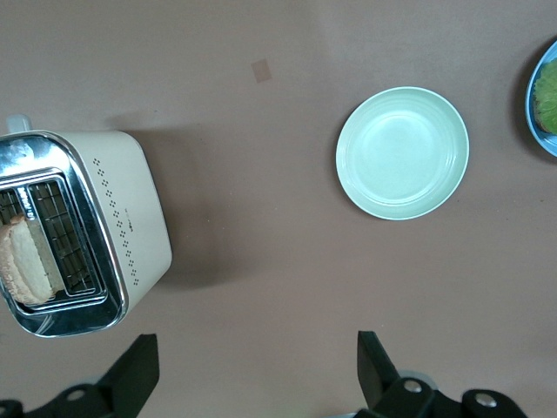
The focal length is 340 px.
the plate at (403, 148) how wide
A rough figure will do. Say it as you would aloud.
Twenty centimetres.
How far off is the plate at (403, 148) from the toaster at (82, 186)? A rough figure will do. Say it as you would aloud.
Forty-four centimetres.
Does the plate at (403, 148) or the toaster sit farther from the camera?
The plate.
